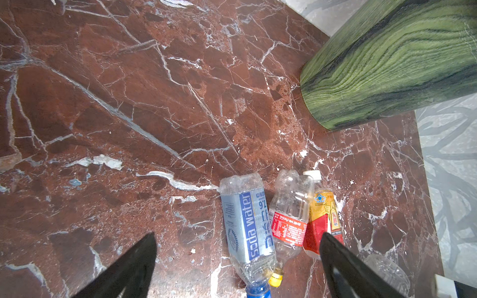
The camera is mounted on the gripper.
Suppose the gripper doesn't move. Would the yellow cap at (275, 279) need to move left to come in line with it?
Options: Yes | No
Yes
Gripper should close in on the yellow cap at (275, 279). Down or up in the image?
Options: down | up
down
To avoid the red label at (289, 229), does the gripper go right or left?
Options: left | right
left
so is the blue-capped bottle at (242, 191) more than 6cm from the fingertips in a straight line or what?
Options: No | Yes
Yes
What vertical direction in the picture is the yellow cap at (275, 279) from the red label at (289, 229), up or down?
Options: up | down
down
